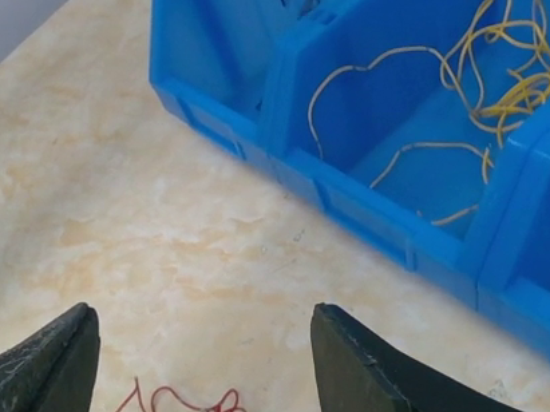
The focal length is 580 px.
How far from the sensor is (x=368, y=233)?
341 mm

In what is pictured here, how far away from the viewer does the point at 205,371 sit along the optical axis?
34.7cm

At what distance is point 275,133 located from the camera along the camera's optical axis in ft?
1.187

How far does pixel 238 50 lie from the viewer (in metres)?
0.494

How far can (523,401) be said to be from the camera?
28.9 cm

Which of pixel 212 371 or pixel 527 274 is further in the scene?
pixel 212 371

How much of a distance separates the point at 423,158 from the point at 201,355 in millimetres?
196

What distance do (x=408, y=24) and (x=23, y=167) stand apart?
371 millimetres

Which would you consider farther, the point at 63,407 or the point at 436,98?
the point at 436,98

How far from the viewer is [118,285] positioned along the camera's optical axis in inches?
16.13

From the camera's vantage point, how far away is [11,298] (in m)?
0.433

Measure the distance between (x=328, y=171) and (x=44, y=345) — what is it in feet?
0.845

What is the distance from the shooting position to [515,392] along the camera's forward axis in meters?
0.293

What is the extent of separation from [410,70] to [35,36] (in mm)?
513

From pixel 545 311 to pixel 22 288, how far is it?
14.27 inches

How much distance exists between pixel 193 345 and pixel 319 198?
121 mm

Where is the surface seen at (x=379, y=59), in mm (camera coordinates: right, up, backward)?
(65, 92, -378)

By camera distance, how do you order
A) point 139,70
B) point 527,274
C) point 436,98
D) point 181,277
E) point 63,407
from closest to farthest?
1. point 63,407
2. point 527,274
3. point 181,277
4. point 436,98
5. point 139,70

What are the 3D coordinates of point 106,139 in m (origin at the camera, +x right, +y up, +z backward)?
(-0.157, 0.061, -0.527)

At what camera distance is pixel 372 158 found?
411 millimetres

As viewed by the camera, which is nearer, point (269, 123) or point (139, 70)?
point (269, 123)

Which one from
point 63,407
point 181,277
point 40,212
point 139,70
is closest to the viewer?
point 63,407

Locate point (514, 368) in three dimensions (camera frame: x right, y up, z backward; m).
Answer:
(0.121, -0.083, -0.301)
